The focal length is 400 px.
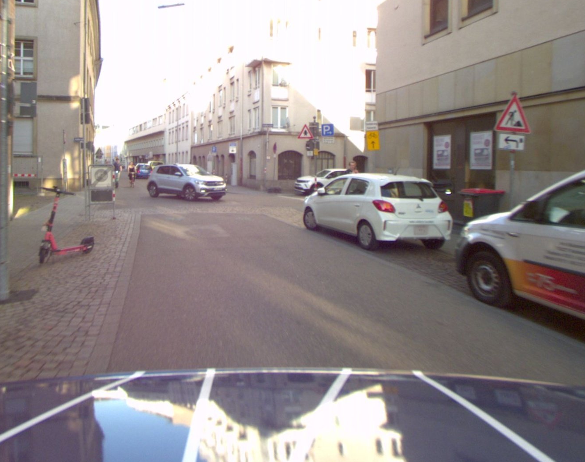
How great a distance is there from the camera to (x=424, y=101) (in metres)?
11.5

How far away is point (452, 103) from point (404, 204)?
4.07m

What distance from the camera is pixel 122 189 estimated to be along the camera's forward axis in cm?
2316

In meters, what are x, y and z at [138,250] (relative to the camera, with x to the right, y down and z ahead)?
(-3.06, 0.40, 7.57)

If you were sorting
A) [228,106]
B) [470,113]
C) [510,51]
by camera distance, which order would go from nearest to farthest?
[510,51]
[470,113]
[228,106]

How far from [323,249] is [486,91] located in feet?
16.6

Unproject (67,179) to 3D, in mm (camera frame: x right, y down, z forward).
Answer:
(-11130, -2389, 17882)

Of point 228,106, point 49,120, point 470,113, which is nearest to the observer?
point 470,113

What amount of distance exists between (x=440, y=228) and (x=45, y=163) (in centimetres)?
1991

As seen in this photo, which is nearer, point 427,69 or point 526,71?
point 526,71

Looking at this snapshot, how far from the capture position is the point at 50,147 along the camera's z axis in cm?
1936

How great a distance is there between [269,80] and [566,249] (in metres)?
21.9

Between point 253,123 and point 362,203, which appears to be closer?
point 362,203

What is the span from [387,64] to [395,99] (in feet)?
4.08

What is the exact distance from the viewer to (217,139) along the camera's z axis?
111 ft

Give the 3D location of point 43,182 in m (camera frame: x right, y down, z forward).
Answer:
(-12.09, -2.22, 17.32)

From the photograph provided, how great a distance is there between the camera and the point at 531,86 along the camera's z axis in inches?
338

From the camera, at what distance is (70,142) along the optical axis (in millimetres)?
19736

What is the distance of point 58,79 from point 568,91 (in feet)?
70.0

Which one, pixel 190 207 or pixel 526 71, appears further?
pixel 190 207

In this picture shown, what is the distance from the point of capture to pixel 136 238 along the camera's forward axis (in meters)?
8.80

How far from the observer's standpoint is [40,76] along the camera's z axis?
60.7 feet

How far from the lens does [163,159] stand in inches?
2356
